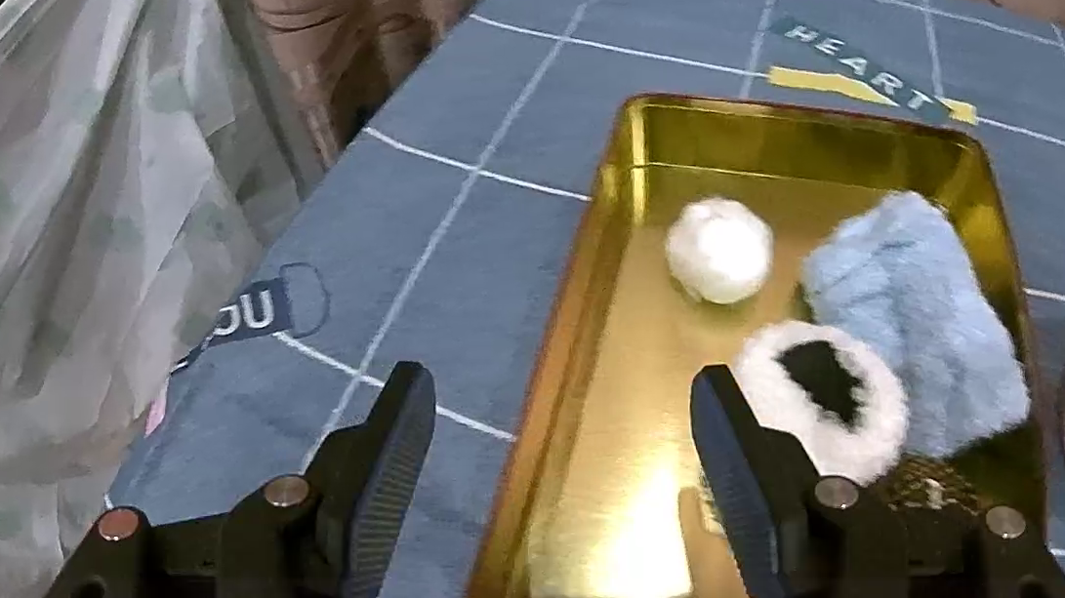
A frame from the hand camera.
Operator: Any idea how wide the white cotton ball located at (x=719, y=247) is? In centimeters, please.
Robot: I'd say 4.4 cm.
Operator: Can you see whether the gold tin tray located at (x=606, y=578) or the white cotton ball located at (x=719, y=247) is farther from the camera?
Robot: I'd go with the white cotton ball.
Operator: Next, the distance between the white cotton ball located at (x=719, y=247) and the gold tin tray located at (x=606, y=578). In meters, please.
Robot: Around 0.134 m, point to point.
